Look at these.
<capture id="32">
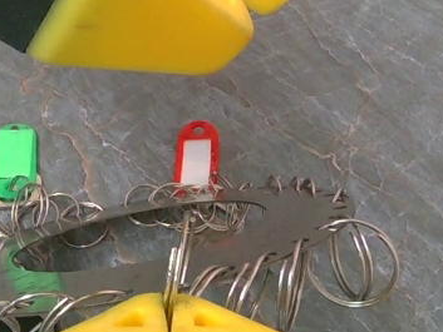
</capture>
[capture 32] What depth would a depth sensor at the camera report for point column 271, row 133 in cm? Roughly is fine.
about 28 centimetres

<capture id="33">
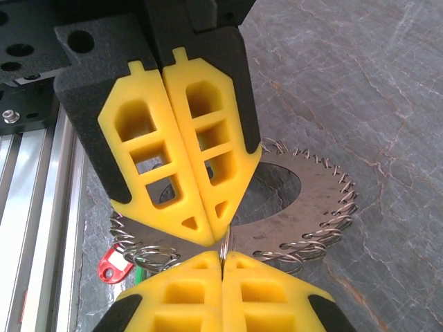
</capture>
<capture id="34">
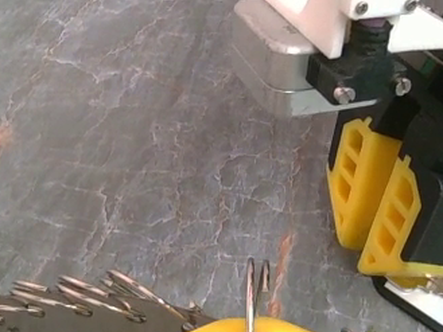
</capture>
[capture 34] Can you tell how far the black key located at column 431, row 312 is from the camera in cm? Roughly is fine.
about 22 centimetres

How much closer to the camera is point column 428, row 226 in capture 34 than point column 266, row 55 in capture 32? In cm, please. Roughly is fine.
14 centimetres

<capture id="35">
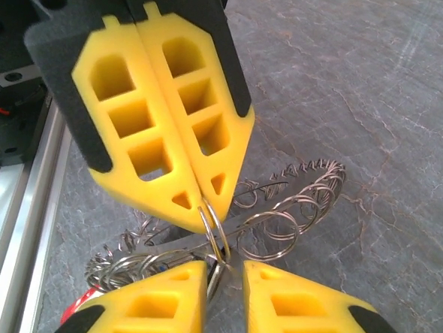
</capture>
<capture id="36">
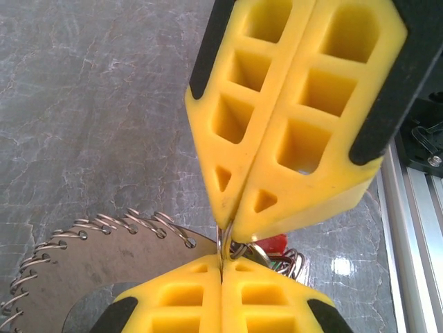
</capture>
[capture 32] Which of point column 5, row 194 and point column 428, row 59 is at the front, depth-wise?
point column 5, row 194

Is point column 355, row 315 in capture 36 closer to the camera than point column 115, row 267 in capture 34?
yes

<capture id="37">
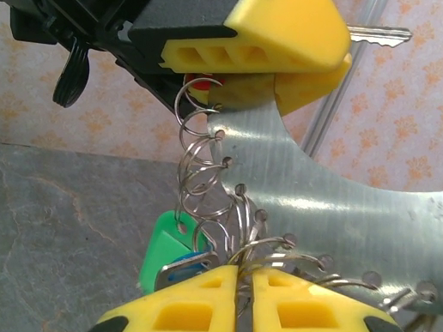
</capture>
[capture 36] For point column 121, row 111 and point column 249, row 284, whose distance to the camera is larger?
point column 121, row 111

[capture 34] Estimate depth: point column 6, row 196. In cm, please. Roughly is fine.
about 27 centimetres

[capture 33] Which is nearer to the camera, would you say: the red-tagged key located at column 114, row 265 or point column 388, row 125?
the red-tagged key located at column 114, row 265

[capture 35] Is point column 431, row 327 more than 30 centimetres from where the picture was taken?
no

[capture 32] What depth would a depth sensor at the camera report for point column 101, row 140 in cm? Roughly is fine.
about 26 centimetres

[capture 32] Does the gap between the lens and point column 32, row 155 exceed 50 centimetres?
no

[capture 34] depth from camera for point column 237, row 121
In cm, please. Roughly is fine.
about 29 centimetres

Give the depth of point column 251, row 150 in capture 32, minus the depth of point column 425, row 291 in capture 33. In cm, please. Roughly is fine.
10 centimetres

